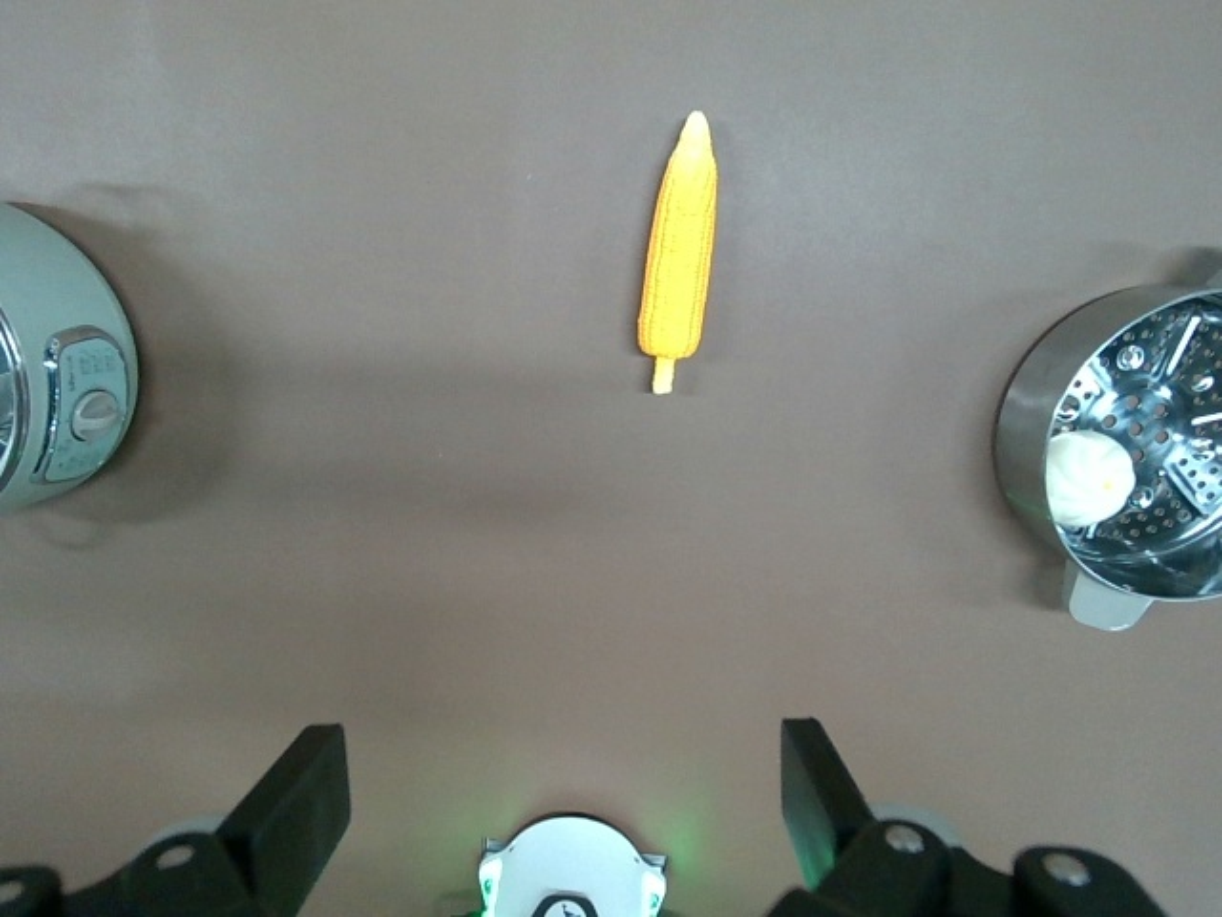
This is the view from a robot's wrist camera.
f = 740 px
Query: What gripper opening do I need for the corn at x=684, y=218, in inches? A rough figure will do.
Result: ~2 inches.
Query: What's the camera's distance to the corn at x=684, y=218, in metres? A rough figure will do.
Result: ~0.54 metres.
